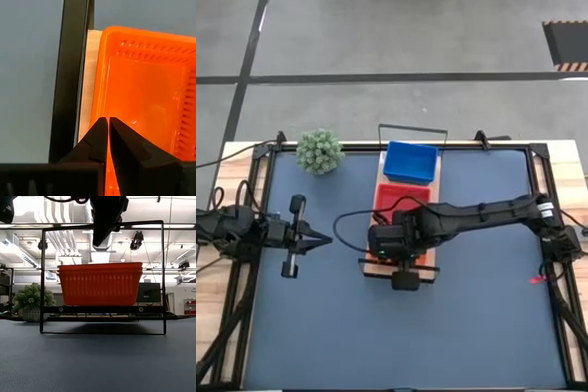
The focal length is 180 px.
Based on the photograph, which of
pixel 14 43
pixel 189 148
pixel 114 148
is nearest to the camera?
pixel 114 148

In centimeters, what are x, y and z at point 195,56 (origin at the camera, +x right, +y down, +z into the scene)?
(10.2, -4.3, 18.6)

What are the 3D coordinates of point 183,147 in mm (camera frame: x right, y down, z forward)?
(102, 59, 213)

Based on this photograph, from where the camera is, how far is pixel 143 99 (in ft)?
0.733

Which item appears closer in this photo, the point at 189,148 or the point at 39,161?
the point at 189,148

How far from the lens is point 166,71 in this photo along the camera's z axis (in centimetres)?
22.2

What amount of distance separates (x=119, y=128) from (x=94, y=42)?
4.03 inches

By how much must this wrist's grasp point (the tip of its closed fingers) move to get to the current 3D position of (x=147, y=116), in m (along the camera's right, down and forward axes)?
(0.054, 0.006, 0.118)

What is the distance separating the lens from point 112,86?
8.64 inches

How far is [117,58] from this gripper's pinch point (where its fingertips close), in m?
0.126

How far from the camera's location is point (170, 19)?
26.1cm

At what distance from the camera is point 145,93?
0.223 m

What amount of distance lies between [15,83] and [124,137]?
0.735 ft

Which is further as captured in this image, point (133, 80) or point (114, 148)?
point (133, 80)

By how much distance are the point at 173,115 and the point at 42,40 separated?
207 mm

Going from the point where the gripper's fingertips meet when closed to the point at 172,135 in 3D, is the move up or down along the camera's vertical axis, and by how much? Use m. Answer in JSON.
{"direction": "down", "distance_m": 0.031}

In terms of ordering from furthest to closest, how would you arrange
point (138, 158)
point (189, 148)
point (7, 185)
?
point (189, 148) > point (138, 158) > point (7, 185)

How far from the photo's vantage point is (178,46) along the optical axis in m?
0.167

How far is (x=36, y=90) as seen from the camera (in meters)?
0.258

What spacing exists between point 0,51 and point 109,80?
0.539 feet

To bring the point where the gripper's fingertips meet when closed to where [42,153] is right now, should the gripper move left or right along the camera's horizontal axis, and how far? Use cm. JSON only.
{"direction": "left", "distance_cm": 9.1}

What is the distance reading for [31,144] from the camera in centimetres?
26.1

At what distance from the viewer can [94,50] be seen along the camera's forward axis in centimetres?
16.5

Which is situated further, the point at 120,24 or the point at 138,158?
the point at 120,24

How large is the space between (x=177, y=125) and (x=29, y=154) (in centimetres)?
21.2

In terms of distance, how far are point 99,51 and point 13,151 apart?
0.204 meters

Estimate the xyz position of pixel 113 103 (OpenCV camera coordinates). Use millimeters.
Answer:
(19, 6, 221)
